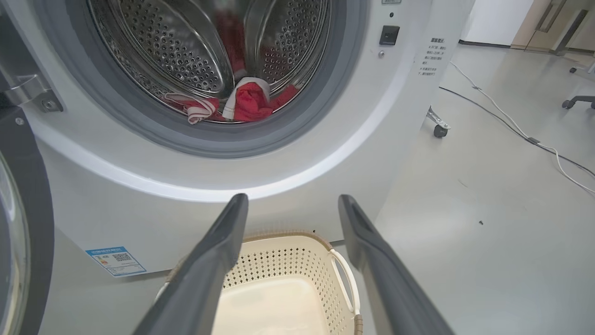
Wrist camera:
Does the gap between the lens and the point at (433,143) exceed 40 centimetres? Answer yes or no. Yes.
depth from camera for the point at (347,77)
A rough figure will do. ~27 centimetres.
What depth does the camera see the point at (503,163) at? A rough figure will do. ~83 centimetres.
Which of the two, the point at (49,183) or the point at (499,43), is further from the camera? The point at (499,43).
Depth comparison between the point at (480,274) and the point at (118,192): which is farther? The point at (480,274).
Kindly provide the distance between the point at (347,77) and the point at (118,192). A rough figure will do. ~33 centimetres.
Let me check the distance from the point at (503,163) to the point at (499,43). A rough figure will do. ~275 centimetres.
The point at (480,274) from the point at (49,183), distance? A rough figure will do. ~79 centimetres.
